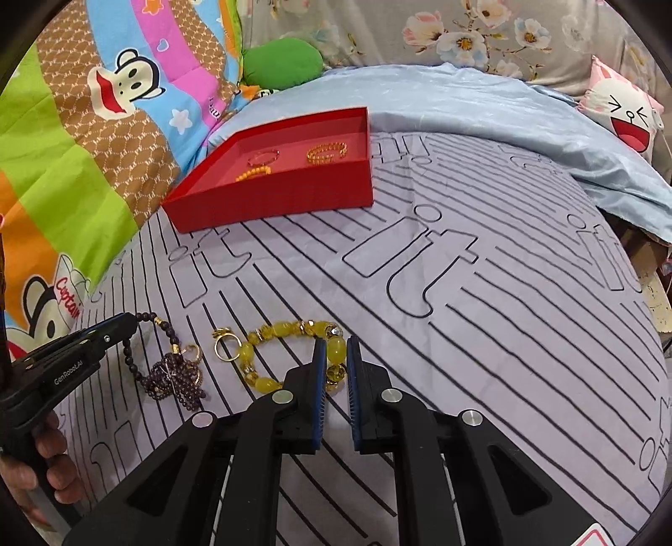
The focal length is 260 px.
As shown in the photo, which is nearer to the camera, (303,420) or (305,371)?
(303,420)

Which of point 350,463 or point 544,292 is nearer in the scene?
point 350,463

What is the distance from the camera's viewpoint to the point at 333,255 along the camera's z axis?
205 mm

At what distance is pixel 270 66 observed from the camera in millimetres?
721

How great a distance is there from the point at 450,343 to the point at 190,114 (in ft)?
2.019

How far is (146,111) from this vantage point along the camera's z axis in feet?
1.032

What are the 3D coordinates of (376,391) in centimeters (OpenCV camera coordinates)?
(1.4, 3.8, 8.4)

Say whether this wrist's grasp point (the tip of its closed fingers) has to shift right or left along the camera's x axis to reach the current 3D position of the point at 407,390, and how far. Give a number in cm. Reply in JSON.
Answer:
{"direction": "right", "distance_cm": 3.7}

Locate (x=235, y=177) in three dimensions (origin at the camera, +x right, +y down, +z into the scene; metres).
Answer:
(-0.156, -0.161, 0.355)

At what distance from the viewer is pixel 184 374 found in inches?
5.78

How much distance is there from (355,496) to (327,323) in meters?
0.107

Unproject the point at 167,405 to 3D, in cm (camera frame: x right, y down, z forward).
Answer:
(-12.3, 8.9, 14.3)

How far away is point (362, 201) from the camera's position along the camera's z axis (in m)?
0.235

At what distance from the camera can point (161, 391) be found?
0.145m

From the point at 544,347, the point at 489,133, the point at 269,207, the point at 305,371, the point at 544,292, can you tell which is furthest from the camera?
the point at 489,133

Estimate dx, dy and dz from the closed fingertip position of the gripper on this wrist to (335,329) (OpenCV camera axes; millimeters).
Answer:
(-2, -7, 33)

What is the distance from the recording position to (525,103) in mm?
430

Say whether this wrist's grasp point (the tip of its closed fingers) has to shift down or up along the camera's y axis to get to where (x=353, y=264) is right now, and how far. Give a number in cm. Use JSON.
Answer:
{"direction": "up", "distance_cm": 5.0}

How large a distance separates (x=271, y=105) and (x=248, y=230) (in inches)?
20.26

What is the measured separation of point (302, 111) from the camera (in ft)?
1.420

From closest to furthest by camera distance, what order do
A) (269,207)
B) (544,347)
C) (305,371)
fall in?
(305,371)
(544,347)
(269,207)

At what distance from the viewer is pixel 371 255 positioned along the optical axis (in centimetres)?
19.8

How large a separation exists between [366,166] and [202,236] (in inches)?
7.66

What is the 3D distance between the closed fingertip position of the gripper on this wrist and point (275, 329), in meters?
0.058

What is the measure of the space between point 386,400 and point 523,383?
103mm

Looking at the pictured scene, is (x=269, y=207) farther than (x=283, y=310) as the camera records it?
Yes

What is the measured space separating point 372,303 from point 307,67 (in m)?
1.089
